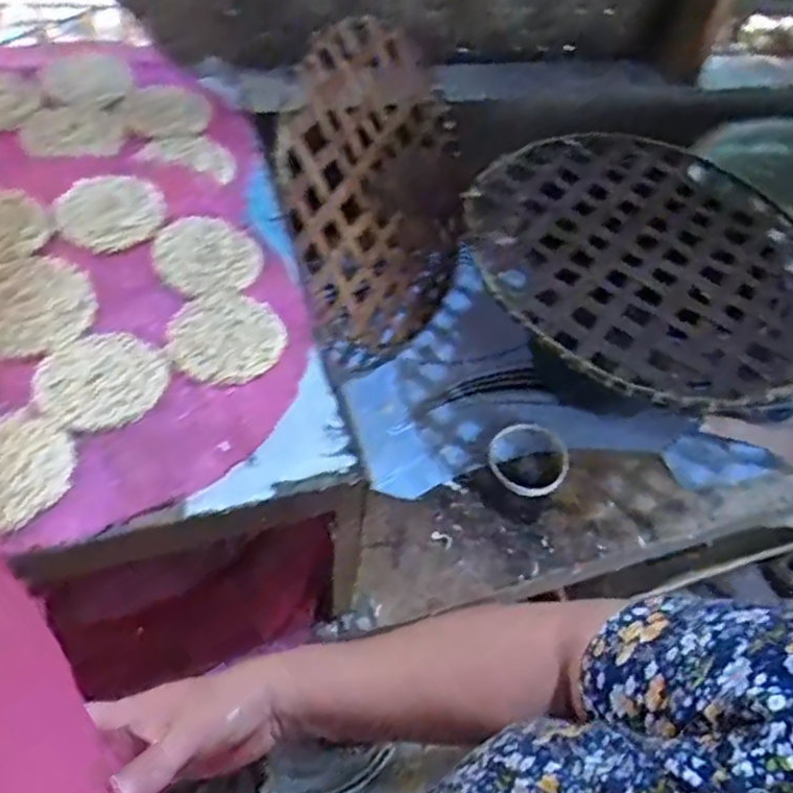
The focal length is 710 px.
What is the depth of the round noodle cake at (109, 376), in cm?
48.3
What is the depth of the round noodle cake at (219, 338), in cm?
52.2
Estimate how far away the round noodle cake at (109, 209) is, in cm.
56.5
